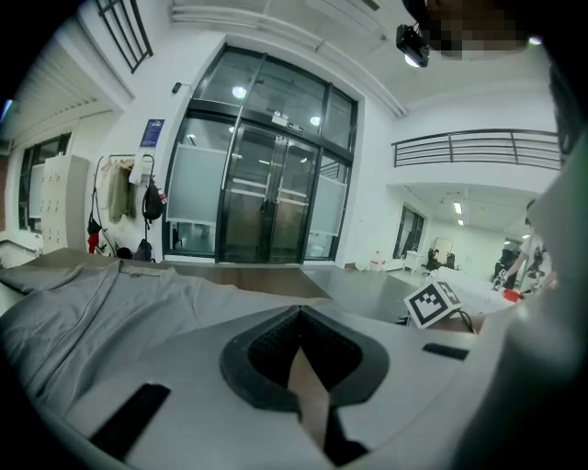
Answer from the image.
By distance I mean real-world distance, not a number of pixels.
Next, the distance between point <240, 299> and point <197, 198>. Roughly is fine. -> Roughly 7 feet
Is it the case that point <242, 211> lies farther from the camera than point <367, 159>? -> No
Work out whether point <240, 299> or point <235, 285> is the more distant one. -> Point <235, 285>
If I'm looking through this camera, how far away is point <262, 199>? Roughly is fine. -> Roughly 8 feet
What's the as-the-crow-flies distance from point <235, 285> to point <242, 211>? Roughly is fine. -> Roughly 7 feet
